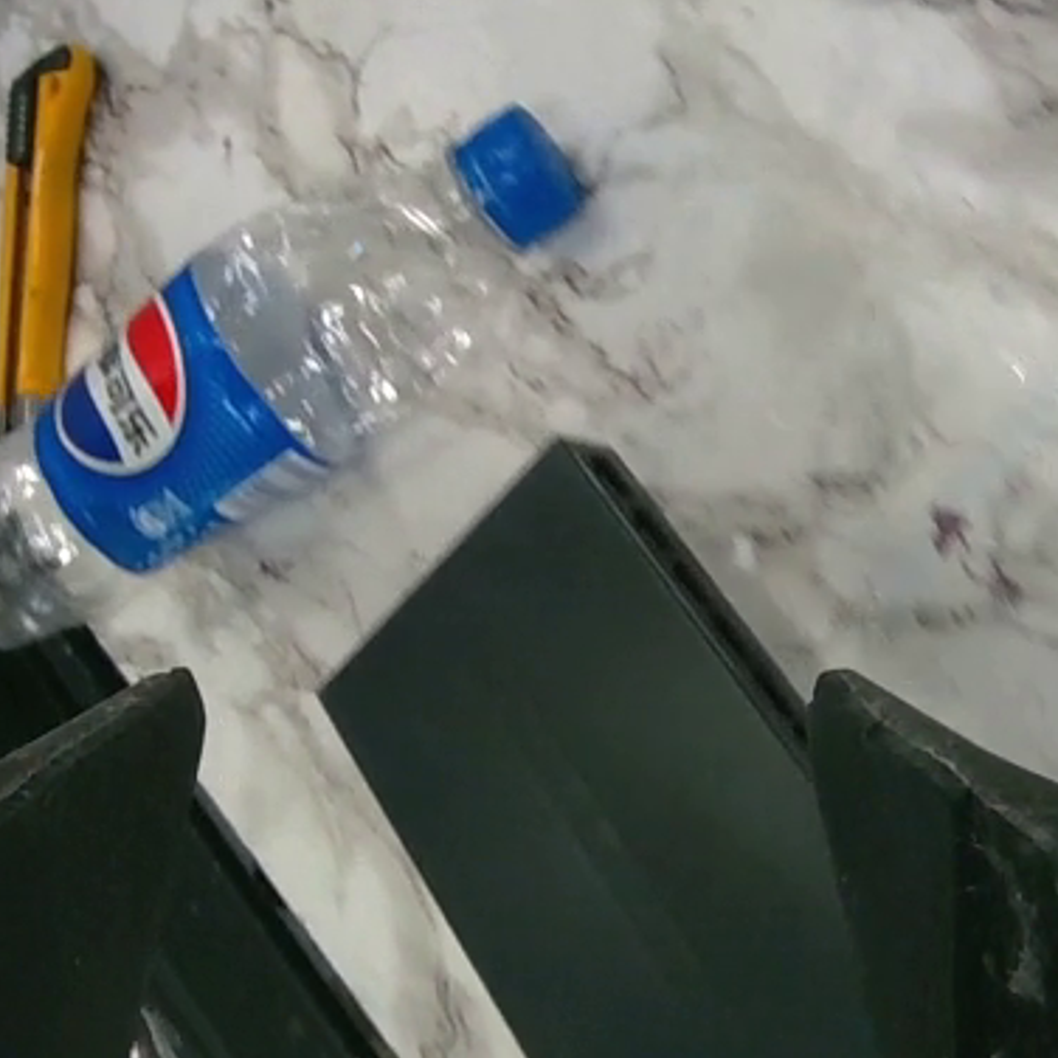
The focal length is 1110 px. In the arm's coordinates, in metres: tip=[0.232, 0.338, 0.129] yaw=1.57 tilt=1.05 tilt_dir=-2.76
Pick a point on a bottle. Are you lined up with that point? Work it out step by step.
Bottle: at (294, 336)
Going straight down, the gripper lands at: (776, 670)
Offset right in the picture: about -0.119 m
Offset up in the picture: about 0.086 m
Picture right, in the arm's axes = (cos(yaw), sin(yaw)) = (cos(1.57), sin(1.57)) = (0.001, 1.000)
Picture up, in the arm's axes = (-sin(yaw), cos(yaw)) = (-1.000, 0.001)
Move = offset right * picture right + offset up * picture up = -0.119 * (0.001, 1.000) + 0.086 * (-1.000, 0.001) = (-0.086, -0.119) m
Target = tip + move = (0.232, 0.338) + (-0.086, -0.119) = (0.146, 0.219) m
Distance to move = sqrt((-0.086)^2 + (-0.119)^2) = 0.147 m
Lined up (within 0.02 m)? 0.147 >= 0.02, so no
